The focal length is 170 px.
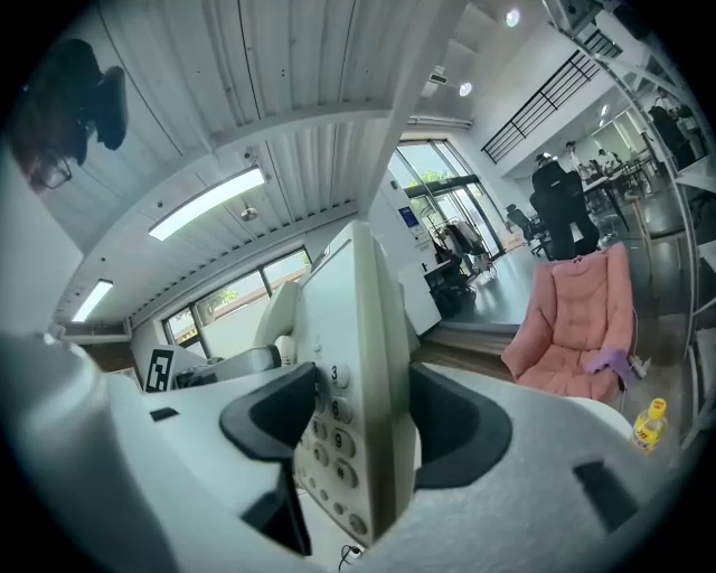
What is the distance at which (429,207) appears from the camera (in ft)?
13.084

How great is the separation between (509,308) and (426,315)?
1222mm

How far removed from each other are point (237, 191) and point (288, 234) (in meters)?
1.576

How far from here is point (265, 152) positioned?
131.8 cm

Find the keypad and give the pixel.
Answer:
[322,447]

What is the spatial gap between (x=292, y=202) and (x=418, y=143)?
5.037 meters

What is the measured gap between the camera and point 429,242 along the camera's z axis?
3.339 metres

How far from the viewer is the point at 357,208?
3120 mm

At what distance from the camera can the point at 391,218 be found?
10.763 ft

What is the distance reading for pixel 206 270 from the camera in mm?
2394

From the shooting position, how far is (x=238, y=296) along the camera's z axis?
2.801 m

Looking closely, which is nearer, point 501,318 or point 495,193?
point 501,318

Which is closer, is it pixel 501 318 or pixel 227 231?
pixel 501 318

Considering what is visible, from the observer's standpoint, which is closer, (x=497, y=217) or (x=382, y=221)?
(x=382, y=221)

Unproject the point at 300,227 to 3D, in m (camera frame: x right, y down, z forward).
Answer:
(-1.040, -0.944, 2.840)

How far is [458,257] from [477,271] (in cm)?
91.6

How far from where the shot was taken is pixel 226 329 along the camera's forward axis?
264.5cm

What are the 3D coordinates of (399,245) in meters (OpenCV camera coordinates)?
(0.805, -0.679, 3.173)
